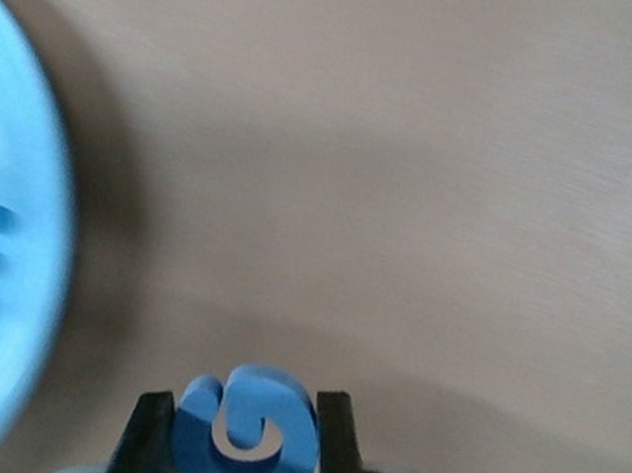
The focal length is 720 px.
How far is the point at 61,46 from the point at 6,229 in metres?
0.060

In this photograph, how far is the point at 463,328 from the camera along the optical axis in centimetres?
20.8

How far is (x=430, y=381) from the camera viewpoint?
0.210 metres

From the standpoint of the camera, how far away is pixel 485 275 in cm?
20.6

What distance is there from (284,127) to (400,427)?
0.307ft

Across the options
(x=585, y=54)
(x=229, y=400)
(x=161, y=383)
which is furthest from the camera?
(x=161, y=383)

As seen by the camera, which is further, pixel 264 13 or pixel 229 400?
pixel 264 13

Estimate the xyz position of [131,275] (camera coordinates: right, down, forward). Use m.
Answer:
(-0.057, 0.012, 0.220)

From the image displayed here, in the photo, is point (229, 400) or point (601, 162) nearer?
point (229, 400)

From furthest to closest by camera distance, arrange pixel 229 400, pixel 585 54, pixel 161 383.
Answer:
pixel 161 383, pixel 585 54, pixel 229 400

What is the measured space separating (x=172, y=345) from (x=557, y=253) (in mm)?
116

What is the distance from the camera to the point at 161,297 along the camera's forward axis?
0.720 feet

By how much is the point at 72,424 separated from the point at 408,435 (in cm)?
10.4

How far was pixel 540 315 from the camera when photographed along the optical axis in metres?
0.205

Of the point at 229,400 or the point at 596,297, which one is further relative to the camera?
the point at 596,297

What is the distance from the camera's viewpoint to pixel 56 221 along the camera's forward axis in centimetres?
19.8

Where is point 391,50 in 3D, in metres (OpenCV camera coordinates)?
(0.022, -0.055, 0.205)

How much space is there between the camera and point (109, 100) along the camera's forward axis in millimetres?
218

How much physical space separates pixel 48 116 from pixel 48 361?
8.0 cm

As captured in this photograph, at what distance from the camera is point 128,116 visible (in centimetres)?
21.7

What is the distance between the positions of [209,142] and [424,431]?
10.6 centimetres

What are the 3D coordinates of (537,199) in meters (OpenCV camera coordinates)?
(0.062, -0.011, 0.203)

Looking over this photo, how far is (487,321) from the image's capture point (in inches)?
8.15
